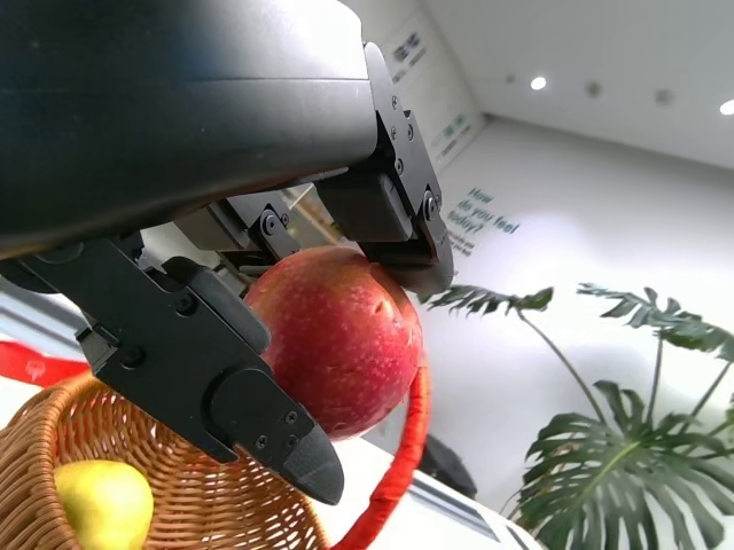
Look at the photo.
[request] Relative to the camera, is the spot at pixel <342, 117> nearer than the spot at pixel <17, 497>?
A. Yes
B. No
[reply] A
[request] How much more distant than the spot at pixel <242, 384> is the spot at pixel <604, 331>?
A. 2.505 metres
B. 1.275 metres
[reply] A
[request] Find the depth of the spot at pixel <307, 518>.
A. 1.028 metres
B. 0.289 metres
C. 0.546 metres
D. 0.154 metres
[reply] B
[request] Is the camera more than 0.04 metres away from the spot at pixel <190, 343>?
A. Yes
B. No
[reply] A
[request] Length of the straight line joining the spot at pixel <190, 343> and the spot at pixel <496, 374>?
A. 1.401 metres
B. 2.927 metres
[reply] B
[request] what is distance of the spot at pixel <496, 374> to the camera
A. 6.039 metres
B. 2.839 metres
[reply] B
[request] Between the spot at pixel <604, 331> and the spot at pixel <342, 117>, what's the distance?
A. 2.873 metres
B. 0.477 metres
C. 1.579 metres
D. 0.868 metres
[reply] A
